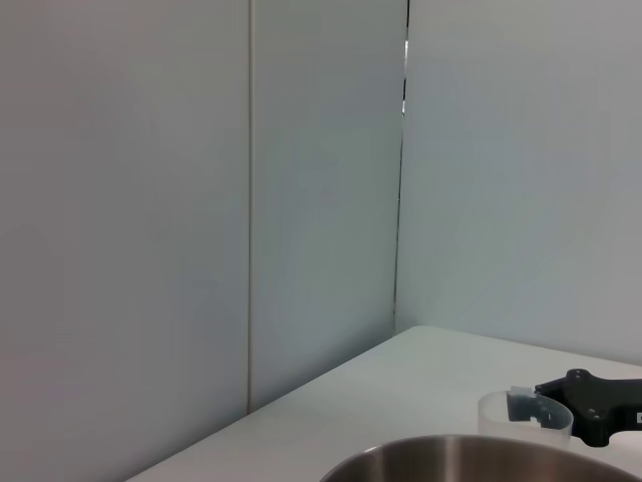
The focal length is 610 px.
(1) How far from the camera would you say the spot at (533, 364) is in inches?
Solution: 32.1 inches
(2) If you measured straight from the spot at (223, 456) to the spot at (254, 32) with a ruler, what would you get in inches?
Solution: 16.1 inches
(3) Is the spot at (430, 444) at less than 6.6 inches from the camera?
Solution: nope
(4) How far is the spot at (430, 444) located from the spot at (533, 364) in inches?
Solution: 17.8 inches
